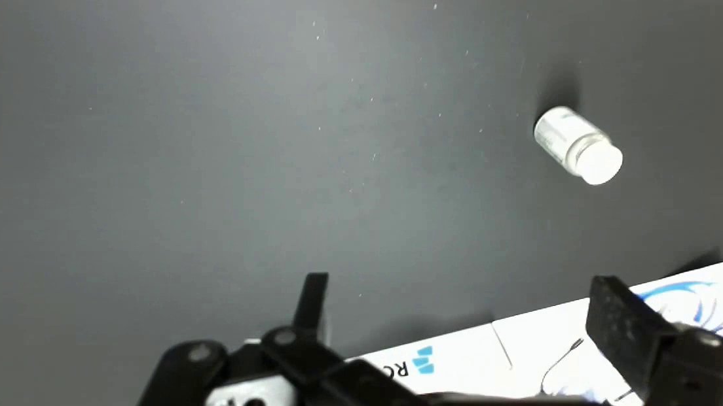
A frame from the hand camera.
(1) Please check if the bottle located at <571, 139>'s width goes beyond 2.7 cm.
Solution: yes
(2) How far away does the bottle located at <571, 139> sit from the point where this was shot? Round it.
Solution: around 51 cm
